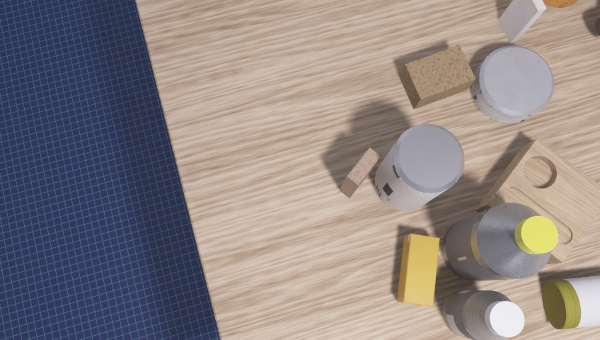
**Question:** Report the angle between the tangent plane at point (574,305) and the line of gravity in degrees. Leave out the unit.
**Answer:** 88

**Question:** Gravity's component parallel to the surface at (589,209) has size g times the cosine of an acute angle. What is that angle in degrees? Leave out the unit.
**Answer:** 90

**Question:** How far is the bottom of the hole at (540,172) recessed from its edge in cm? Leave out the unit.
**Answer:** 1.1

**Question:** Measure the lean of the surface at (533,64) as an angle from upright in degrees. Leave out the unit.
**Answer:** 90

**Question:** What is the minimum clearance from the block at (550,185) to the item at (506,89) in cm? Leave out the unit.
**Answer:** 2.8

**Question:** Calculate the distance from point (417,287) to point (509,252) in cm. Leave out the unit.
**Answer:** 12.1

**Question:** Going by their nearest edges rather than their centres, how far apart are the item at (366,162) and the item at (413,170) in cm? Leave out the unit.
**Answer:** 0.6

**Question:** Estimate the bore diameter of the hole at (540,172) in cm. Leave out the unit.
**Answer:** 3.6

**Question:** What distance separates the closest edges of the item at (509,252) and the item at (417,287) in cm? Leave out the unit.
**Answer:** 1.2

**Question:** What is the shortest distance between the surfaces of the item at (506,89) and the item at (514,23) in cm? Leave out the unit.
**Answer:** 1.8

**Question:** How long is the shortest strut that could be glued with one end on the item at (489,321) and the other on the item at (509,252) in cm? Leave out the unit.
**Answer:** 1.1

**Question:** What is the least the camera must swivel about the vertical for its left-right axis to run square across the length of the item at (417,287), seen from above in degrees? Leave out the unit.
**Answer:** 5

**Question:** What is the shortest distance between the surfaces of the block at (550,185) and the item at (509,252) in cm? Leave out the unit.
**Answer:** 0.4

